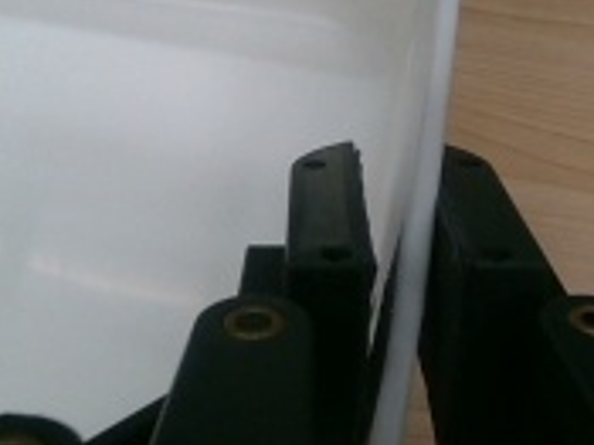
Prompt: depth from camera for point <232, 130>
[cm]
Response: 20.1

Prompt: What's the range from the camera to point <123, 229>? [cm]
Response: 18.9

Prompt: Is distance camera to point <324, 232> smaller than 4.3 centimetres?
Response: No.

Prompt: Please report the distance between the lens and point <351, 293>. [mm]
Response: 77

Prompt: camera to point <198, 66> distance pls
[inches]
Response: 8.4

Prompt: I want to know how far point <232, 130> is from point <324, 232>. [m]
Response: 0.123

